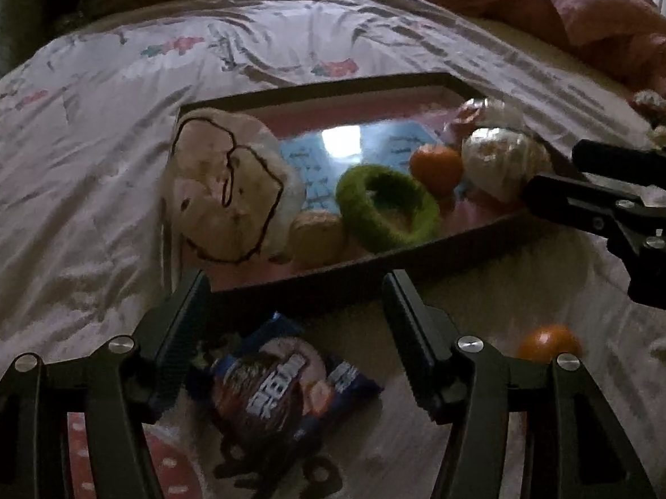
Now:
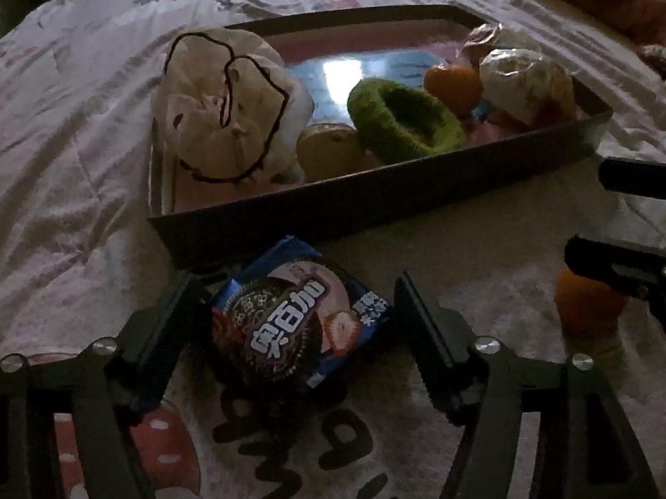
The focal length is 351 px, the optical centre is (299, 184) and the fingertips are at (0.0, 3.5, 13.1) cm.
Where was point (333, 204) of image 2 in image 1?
[317, 289]
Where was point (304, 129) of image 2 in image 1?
[298, 214]
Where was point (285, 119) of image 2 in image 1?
[280, 205]
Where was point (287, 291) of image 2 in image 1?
[274, 363]
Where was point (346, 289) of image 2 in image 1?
[323, 361]
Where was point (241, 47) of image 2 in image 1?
[242, 134]
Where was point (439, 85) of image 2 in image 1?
[422, 169]
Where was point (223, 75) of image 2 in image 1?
[226, 159]
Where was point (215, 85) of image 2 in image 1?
[218, 167]
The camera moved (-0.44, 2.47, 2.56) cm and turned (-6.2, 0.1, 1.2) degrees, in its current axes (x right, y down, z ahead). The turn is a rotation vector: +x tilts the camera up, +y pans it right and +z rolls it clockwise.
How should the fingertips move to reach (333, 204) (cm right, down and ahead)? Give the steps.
In image 1: (317, 289)
Lens distortion: too large to triangulate
Estimated depth ≈ 14.6 cm
Right of the camera = (x − centre x) × depth / focal length = (333 − 299) × 14.6 / 351 = 1.4 cm
Down from the camera = (y − centre y) × depth / focal length = (204 − 184) × 14.6 / 351 = 0.8 cm
From the fingertips = (right, down, depth) − fingertips = (1.4, 0.8, 14.6) − (0.0, 3.5, 13.1) = (1.4, -2.7, 1.5) cm
Is that point where the fingertips would close? no
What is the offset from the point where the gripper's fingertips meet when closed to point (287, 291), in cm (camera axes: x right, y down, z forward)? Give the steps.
In image 1: (274, 363)
Lens distortion: too large to triangulate
Estimated depth ≈ 11.3 cm
Right of the camera = (x − centre x) × depth / focal length = (287 − 299) × 11.3 / 351 = -0.4 cm
Down from the camera = (y − centre y) × depth / focal length = (291 − 184) × 11.3 / 351 = 3.4 cm
From the fingertips = (right, down, depth) − fingertips = (-0.4, 3.4, 11.3) − (0.0, 3.5, 13.1) = (-0.4, -0.1, -1.8) cm
Is that point where the fingertips would close? yes
